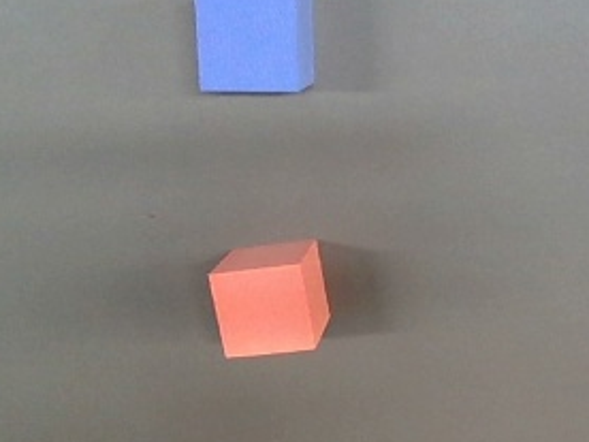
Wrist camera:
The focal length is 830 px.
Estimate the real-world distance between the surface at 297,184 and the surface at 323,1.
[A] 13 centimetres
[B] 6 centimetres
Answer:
A
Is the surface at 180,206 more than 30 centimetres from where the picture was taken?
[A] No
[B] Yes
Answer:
B
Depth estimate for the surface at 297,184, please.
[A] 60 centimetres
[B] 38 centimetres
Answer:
A
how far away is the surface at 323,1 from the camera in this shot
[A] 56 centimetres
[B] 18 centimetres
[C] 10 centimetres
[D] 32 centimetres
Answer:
A
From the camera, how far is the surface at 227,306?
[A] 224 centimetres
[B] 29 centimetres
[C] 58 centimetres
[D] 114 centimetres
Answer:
C
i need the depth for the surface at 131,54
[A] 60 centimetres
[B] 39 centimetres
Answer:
A
